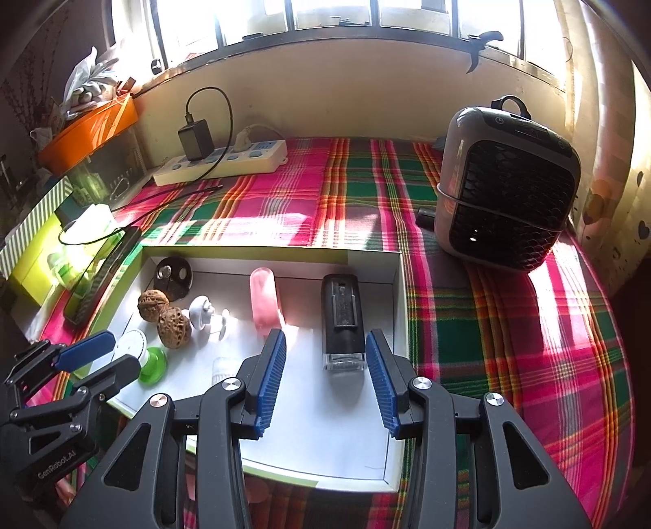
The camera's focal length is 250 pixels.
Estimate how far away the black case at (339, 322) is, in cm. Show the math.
Actual size ≈ 2.5 cm
Edge pixels: (322, 323), (362, 321)
Size in pixels = √((362 − 322)² + (323 − 321)²) = 40 px
Distance from the camera = focal length × actual size ÷ size in pixels = 250 × 2.5 ÷ 40 = 15.6 cm
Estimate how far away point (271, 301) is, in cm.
16.4
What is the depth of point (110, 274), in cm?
22.6
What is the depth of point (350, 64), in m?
0.306
